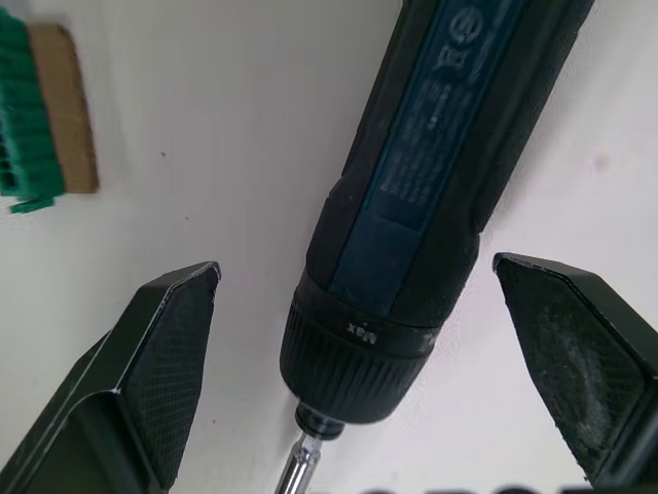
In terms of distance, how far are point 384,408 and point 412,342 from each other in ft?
0.074

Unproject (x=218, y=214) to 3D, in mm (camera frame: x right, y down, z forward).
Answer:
(-34, -9, 124)

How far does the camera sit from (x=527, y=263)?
0.087m

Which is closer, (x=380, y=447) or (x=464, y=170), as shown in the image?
(x=464, y=170)

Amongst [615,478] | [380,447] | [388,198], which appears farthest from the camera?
[380,447]

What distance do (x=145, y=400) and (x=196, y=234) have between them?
0.070 meters

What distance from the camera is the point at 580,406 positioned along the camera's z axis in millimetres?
71

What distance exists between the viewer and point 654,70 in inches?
3.74

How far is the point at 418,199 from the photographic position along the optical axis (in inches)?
3.41

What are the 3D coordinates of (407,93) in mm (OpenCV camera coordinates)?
(16, -31, 83)

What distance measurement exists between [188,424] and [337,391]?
0.125 feet

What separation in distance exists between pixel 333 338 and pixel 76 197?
0.314 ft

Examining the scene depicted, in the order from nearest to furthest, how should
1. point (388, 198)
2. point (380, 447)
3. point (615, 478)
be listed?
point (615, 478) → point (388, 198) → point (380, 447)

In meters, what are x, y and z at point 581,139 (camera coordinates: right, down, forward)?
(0.065, -0.027, 0.102)

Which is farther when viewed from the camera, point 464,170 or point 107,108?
point 107,108

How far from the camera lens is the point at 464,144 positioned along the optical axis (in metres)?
0.083

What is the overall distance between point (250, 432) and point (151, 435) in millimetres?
86

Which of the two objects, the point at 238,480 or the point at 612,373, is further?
the point at 238,480

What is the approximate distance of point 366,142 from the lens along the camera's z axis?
9.0cm

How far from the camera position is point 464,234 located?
0.089 m

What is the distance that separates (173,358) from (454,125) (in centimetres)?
7.1

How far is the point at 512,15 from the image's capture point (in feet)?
0.248

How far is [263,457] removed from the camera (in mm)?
148
